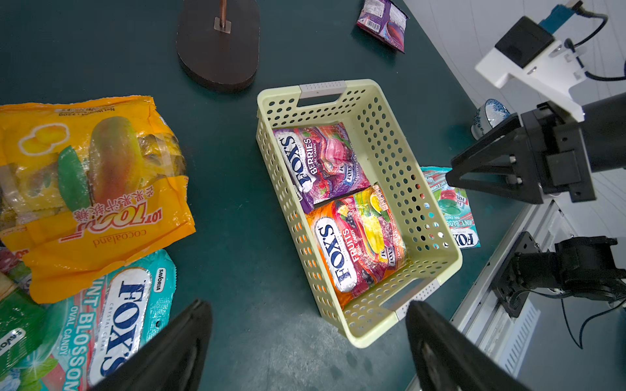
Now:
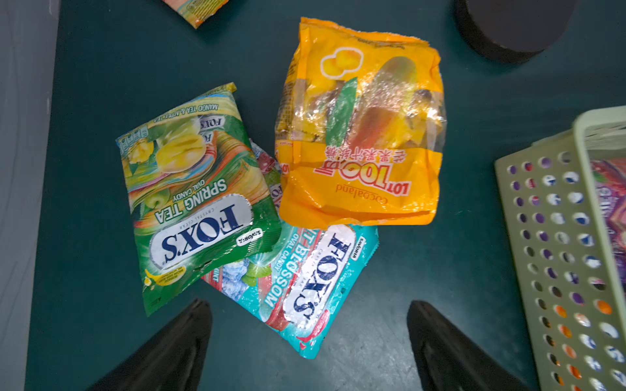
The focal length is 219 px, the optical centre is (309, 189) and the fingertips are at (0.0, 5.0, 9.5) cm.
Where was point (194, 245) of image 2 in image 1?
out of view
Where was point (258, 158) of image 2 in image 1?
out of view
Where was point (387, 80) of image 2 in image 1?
[105, 139]
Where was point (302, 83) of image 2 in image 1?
[5, 170]
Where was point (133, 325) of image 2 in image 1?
out of view
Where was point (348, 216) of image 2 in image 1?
[111, 262]
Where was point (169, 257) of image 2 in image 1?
out of view
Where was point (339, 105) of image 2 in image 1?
[65, 173]
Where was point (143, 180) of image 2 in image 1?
out of view
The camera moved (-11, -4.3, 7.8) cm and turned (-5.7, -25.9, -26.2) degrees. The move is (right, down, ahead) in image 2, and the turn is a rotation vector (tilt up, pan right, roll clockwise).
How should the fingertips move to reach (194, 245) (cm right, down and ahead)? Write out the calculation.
In image 1: out of view, so can't triangulate
Depth ≈ 18.5 cm
Right of the camera ≈ -9.7 cm
Down from the camera ≈ 4.4 cm
From the fingertips = (right, down, depth) - fingertips = (-9.7, 4.4, 18.5) - (0.0, 5.0, 9.5) = (-9.7, -0.6, 9.0) cm
Between the fingers? no
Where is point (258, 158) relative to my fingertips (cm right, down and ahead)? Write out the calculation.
In image 1: out of view, so can't triangulate
Depth ≈ 21.6 cm
Right of the camera ≈ -5.0 cm
Down from the camera ≈ -2.9 cm
From the fingertips = (right, down, depth) - fingertips = (-5.0, -2.9, 21.6) - (0.0, 5.0, 9.5) = (-5.0, -7.9, 12.1) cm
Between the fingers? no
